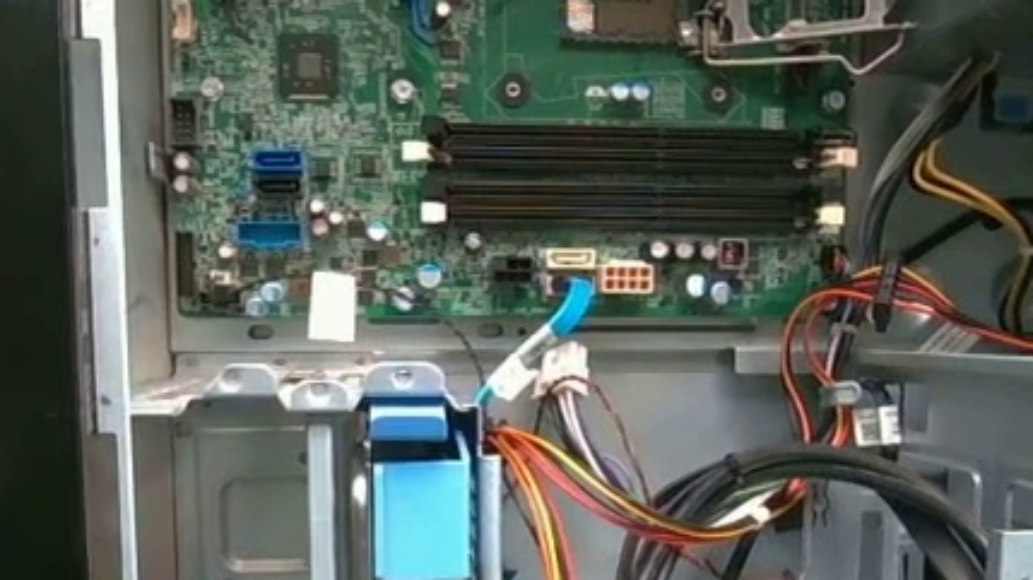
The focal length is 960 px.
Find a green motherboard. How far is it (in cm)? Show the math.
Pixel: (444, 99)
Endpoints: (169, 77), (846, 77)
Size in the image = 846 − 169 = 677 px
Real size ≈ 24.2 cm
Distance from the camera = focal length × real size ÷ size in the image = 960 × 24.2 ÷ 677 = 34.3 cm
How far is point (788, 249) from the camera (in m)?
0.352
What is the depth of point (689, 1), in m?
0.338
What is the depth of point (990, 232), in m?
0.370
